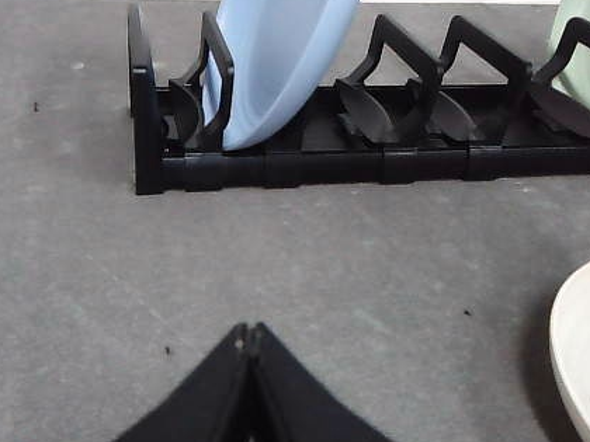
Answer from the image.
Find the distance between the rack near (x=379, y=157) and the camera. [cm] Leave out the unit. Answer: 40.3
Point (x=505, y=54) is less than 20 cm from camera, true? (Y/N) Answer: N
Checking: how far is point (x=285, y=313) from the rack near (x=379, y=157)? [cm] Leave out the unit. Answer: 14.4
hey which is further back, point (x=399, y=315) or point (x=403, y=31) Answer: point (x=403, y=31)
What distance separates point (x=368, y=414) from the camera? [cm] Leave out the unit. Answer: 26.0
